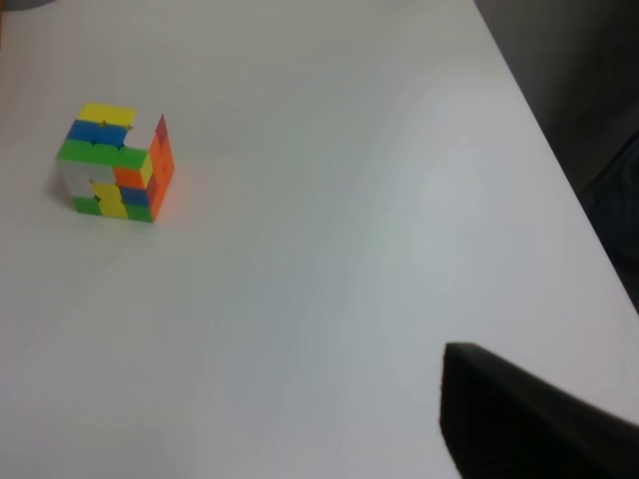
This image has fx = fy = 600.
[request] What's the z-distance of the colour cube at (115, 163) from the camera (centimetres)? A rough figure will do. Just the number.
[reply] 32
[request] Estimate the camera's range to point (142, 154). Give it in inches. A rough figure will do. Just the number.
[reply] 13
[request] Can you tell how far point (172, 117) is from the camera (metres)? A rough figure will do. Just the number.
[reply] 0.40
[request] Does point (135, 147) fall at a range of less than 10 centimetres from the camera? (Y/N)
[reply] N.
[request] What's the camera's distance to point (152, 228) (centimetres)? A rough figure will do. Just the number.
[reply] 36
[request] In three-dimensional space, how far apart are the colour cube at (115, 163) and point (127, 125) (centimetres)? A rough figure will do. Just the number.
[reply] 3
